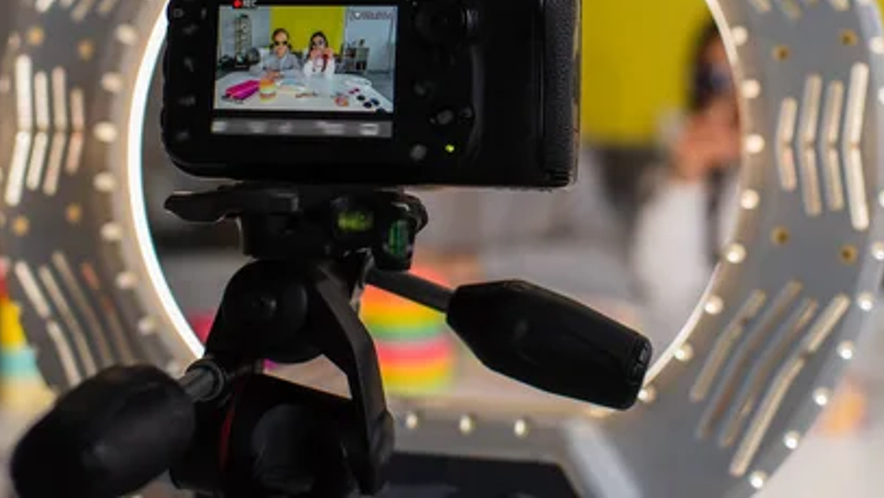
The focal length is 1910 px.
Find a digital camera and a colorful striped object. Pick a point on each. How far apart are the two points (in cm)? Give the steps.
Digital camera: at (370, 35), depth: about 72.1 cm
Colorful striped object: at (7, 346), depth: about 118.2 cm
Offset across the image: about 31.8 cm
Depth offset = 118.2 - 72.1 = 46.1 cm
Total distance = sqrt(offset across the image^2 + depth offset^2) = sqrt(31.8^2 + 46.1^2) = 56.0 cm
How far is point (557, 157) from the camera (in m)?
0.73
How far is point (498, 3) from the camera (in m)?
0.72
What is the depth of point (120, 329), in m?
0.84
